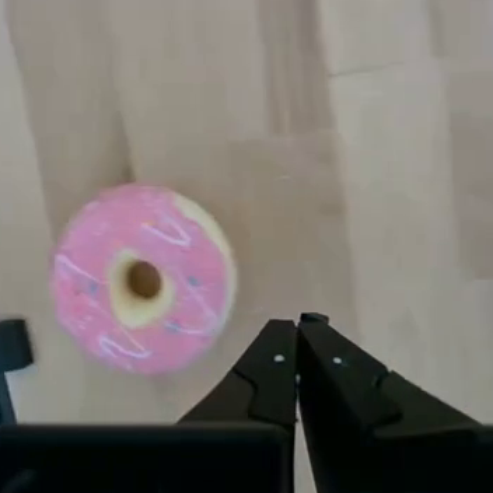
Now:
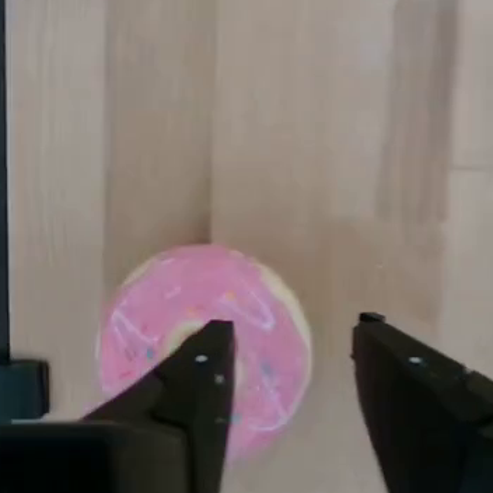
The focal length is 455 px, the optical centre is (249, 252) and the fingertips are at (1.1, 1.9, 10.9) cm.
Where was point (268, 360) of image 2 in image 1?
[191, 272]
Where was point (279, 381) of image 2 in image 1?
[205, 289]
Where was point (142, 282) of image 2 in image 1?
[77, 227]
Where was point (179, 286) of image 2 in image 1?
[106, 223]
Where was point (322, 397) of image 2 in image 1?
[252, 297]
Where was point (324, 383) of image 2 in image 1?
[250, 285]
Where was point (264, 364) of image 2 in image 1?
[188, 277]
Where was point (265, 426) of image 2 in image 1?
[200, 329]
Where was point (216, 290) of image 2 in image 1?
[137, 221]
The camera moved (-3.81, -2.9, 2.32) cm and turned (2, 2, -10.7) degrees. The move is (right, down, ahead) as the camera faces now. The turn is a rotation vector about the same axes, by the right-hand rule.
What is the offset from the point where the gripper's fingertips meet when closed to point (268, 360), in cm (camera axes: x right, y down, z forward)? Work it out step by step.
Same point in image 1: (191, 272)
Lens distortion: small
Without the rotation = (191, 272) rotated by (-2, -2, 10.7) degrees = (171, 275)
Disparity in x = 171 − 268 = -97 px
Pixels from centre = 171 − 249 = -78 px
Depth = (focal length × move right − pixels from centre × move ahead) / disparity = (455 × (-3.81) − (-78) × 2.32) / (-97) = (-1733.55 − (-180.96)) / (-97) = -1552.59 / (-97) = 16.0 cm
Right of the camera = (x − centre x) × depth / focal length = (268 − 249) × 16.0 / 455 = 0.7 cm
Down from the camera = (y − centre y) × depth / focal length = (360 − 252) × 16.0 / 455 = 3.8 cm
Offset = (right, down, depth) − fingertips = (0.7, 3.8, 16.0) − (1.1, 1.9, 10.9) = (-0.4, 1.9, 5.1) cm
Between the fingers? no
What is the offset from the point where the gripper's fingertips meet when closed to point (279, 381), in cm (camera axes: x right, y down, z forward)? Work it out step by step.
Same point in image 1: (205, 289)
Lens distortion: small
Without the rotation = (205, 289) rotated by (-2, -2, 10.7) degrees = (181, 295)
Disparity in x = 181 − 279 = -98 px
Pixels from centre = 181 − 249 = -68 px
Depth = (focal length × move right − pixels from centre × move ahead) / disparity = (455 × (-3.81) − (-68) × 2.32) / (-98) = (-1733.55 − (-157.76)) / (-98) = -1575.79 / (-98) = 16.1 cm
Right of the camera = (x − centre x) × depth / focal length = (279 − 249) × 16.1 / 455 = 1.1 cm
Down from the camera = (y − centre y) × depth / focal length = (381 − 252) × 16.1 / 455 = 4.6 cm
Offset = (right, down, depth) − fingertips = (1.1, 4.6, 16.1) − (1.1, 1.9, 10.9) = (0.0, 2.7, 5.2) cm
Between the fingers? no
